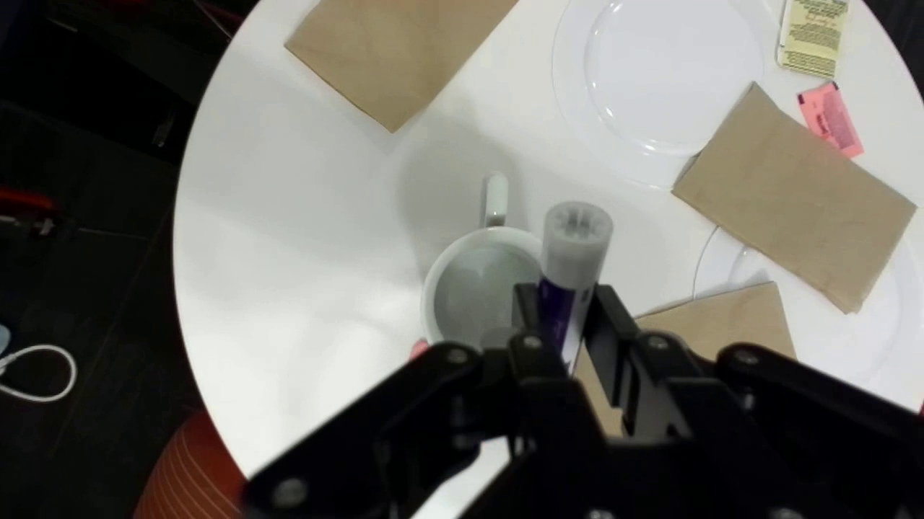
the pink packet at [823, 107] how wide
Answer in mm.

35 millimetres

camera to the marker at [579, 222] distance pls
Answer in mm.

145 millimetres

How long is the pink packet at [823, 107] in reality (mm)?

56 millimetres

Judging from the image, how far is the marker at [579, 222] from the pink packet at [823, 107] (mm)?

420 millimetres

